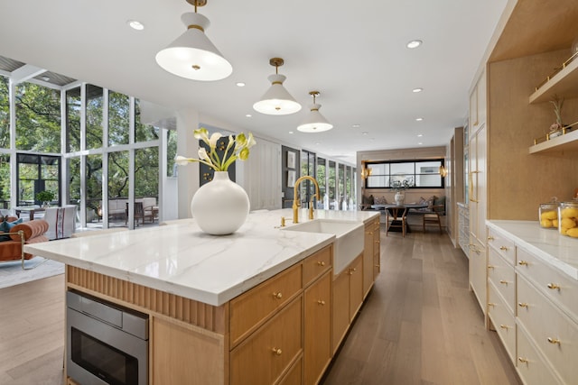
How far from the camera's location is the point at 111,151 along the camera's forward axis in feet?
22.1

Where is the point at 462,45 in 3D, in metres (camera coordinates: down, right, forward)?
(-1.29, 1.52, 2.44)

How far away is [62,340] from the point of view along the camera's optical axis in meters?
2.19

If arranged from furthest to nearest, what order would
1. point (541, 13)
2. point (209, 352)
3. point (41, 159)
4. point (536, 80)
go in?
point (41, 159) > point (536, 80) > point (541, 13) > point (209, 352)

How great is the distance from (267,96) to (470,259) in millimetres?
2865

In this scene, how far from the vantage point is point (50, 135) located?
25.6 ft

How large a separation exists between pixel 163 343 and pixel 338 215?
2257mm

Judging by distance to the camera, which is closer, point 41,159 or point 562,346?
point 562,346

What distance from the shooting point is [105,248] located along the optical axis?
1.36 metres

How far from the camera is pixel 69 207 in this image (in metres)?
6.38

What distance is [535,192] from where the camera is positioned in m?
2.24

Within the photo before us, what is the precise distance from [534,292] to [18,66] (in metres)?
10.4

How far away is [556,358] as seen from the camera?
1184 mm

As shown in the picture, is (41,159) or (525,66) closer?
(525,66)

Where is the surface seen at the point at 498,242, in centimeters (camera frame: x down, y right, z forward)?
(37, 155, 205)

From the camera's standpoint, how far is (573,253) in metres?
1.22

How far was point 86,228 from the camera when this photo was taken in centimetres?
755

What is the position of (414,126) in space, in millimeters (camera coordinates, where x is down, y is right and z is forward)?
(-1356, 2592, 5734)

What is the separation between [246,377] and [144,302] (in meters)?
0.46

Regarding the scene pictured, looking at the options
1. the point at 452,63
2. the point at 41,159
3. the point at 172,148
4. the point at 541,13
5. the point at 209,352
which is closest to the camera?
the point at 209,352

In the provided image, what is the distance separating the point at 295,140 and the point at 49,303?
5667mm

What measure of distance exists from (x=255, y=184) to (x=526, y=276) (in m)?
5.06

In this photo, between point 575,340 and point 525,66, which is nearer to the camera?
point 575,340
